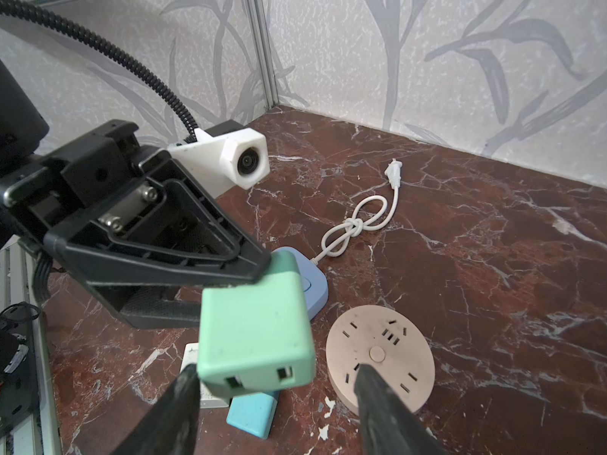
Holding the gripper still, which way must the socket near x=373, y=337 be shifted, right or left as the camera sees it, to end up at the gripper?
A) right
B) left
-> B) left
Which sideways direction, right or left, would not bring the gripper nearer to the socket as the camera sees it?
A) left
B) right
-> A) left
